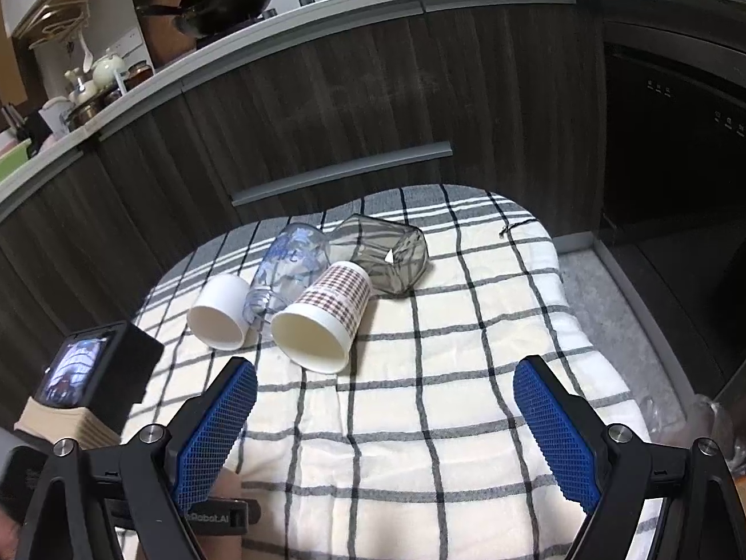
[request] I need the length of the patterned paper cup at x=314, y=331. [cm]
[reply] about 10.4 centimeters
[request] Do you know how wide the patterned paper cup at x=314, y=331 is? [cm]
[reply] about 5.9 centimeters
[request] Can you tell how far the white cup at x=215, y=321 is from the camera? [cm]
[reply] about 33.2 centimeters
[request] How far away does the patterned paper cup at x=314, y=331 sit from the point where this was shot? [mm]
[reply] about 281 millimeters
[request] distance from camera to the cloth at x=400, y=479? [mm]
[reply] about 215 millimeters
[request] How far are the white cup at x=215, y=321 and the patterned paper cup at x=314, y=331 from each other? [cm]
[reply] about 12.8 centimeters
